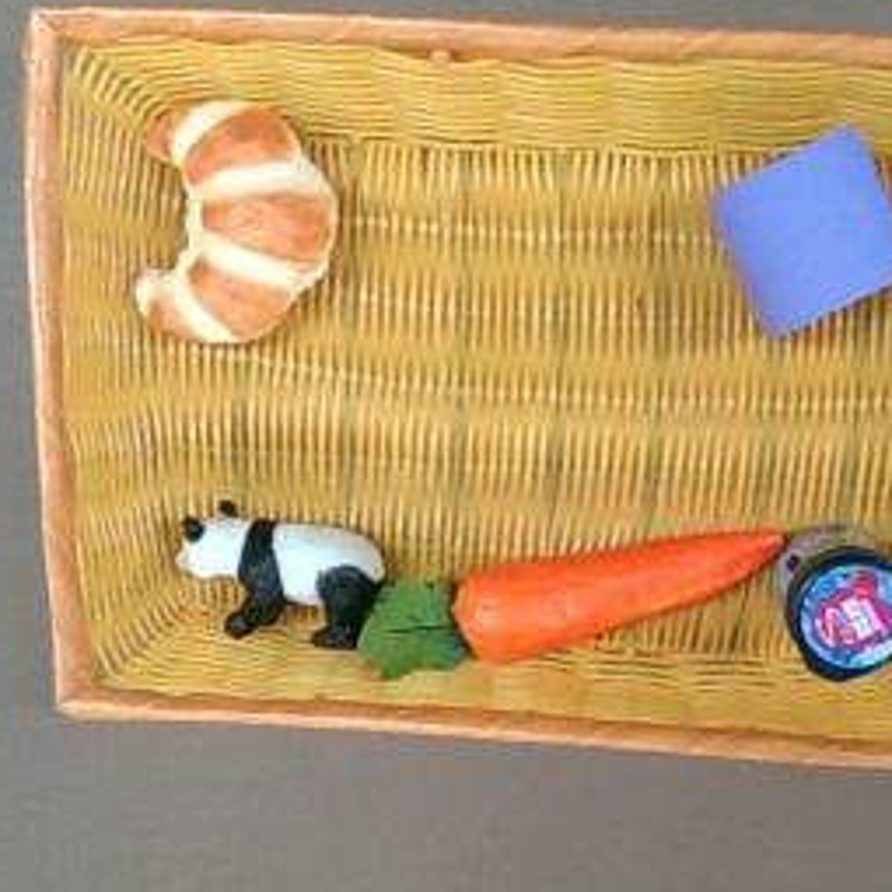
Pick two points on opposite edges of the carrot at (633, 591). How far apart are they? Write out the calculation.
True size: about 13.0 cm
Edge pixels: (457, 621), (757, 571)
Size in the image = sqrt((757 - 457)^2 + (621 - 571)^2) = 304 px
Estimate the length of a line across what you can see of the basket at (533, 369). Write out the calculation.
True size: about 28.1 cm
Edge pixels: (514, 737), (541, 24)
Size in the image = sqrt((541 - 514)^2 + (737 - 24)^2) = 714 px
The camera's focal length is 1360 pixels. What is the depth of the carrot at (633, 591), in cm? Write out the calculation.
Distance from the camera = focal length * true size / size in the image = 1360 * 13.0 / 304 = 58.2 cm
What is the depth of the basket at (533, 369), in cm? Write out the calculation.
Distance from the camera = focal length * true size / size in the image = 1360 * 28.1 / 714 = 53.5 cm
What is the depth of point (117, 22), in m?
0.526
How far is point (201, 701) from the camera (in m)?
0.569
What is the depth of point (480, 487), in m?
0.603
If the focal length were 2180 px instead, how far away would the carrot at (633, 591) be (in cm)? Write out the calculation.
Distance from the camera = focal length * true size / size in the image = 2180 * 13.0 / 304 = 93.2 cm
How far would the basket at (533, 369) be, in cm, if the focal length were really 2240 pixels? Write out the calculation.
Distance from the camera = focal length * true size / size in the image = 2240 * 28.1 / 714 = 88.2 cm
